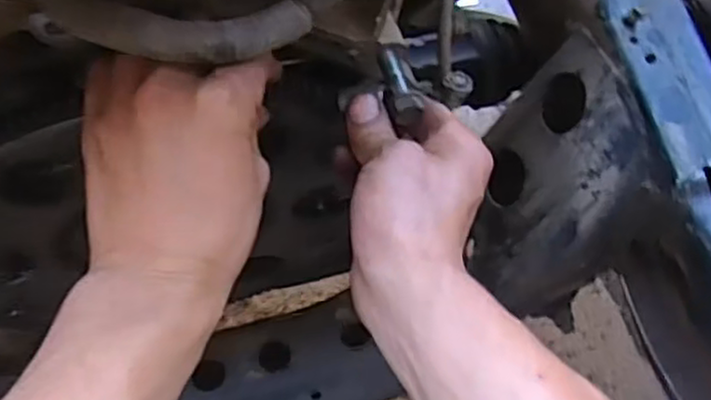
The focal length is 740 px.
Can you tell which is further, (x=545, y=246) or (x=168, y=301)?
(x=545, y=246)

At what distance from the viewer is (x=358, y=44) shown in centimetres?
40.5

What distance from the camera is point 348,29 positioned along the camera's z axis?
402 mm

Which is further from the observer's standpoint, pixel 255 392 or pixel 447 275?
pixel 255 392

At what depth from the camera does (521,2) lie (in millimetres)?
666

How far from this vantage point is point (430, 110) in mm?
405

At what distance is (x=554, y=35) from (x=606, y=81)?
84 millimetres

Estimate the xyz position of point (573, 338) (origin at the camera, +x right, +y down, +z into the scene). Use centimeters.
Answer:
(32.5, 20.4, 110.3)

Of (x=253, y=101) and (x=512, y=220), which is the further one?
(x=512, y=220)

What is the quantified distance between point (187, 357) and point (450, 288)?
0.11m

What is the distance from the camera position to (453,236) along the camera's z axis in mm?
343

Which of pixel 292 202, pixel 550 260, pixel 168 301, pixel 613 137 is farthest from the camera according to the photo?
pixel 550 260

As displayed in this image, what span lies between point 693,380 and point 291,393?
14.25 inches

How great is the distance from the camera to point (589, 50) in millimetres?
583

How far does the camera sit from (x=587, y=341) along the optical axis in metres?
1.10

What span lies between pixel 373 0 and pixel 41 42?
0.17 metres

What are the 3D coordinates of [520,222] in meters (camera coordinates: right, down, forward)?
(0.146, 0.019, 0.649)

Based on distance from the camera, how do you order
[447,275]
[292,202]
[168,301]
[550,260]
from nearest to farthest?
[168,301], [447,275], [292,202], [550,260]

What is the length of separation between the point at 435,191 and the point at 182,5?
147 mm

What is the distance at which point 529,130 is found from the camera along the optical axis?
25.01 inches

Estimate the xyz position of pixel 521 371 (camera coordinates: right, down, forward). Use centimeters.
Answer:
(6.4, 6.5, 28.7)

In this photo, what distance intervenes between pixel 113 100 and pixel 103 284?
7.8 cm

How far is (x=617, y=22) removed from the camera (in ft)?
1.84
